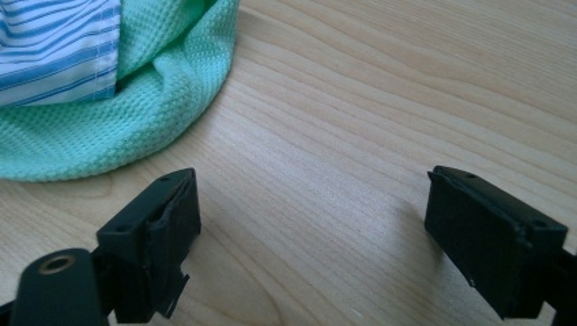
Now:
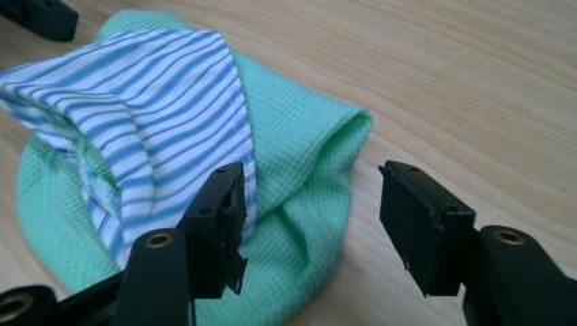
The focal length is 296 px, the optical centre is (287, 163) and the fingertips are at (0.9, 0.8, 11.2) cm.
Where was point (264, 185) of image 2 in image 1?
[130, 41]
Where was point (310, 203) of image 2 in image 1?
[186, 62]
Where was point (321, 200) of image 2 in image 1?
[199, 63]
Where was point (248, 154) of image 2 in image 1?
[113, 10]
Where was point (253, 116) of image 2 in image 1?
out of view
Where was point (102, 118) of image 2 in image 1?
out of view
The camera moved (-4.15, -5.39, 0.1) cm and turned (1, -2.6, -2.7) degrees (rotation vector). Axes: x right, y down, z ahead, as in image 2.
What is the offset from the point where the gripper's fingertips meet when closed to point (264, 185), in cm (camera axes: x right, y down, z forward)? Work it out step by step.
Match in image 1: (130, 41)
Lens distortion: small
With the camera's turn undone = (130, 41) rotated by (-1, 2.6, 2.7) degrees = (153, 43)
Disparity in y = 43 - 185 = -142 px
Pixels from centre = 43 - 163 = -120 px
Depth = (focal length · move down - pixels from centre · move ahead) / disparity = (296 · (-5.39) - (-120) · 0.1) / (-142) = (-1595.44 - (-12)) / (-142) = -1583.44 / (-142) = 11.2 cm
Right of the camera = (x - centre x) · depth / focal length = (264 - 287) · 11.2 / 296 = -0.9 cm
Down from the camera = (y - centre y) · depth / focal length = (185 - 163) · 11.2 / 296 = 0.8 cm
Offset = (right, down, depth) - fingertips = (-0.9, 0.8, 11.2) - (0.9, 0.8, 11.2) = (-1.8, 0.0, 0.0) cm
Is that point where the fingertips would close? yes
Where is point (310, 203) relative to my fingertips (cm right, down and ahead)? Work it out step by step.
Match in image 1: (186, 62)
Lens distortion: small
With the camera's turn undone = (186, 62) rotated by (-1, 2.6, 2.7) degrees = (206, 65)
Disparity in y = 65 - 203 = -138 px
Pixels from centre = 65 - 163 = -98 px
Depth = (focal length · move down - pixels from centre · move ahead) / disparity = (296 · (-5.39) - (-98) · 0.1) / (-138) = (-1595.44 - (-9.8)) / (-138) = -1585.64 / (-138) = 11.5 cm
Right of the camera = (x - centre x) · depth / focal length = (310 - 287) · 11.5 / 296 = 0.9 cm
Down from the camera = (y - centre y) · depth / focal length = (203 - 163) · 11.5 / 296 = 1.6 cm
Offset = (right, down, depth) - fingertips = (0.9, 1.6, 11.5) - (0.9, 0.8, 11.2) = (0.0, 0.8, 0.3) cm
Is that point where the fingertips would close? yes
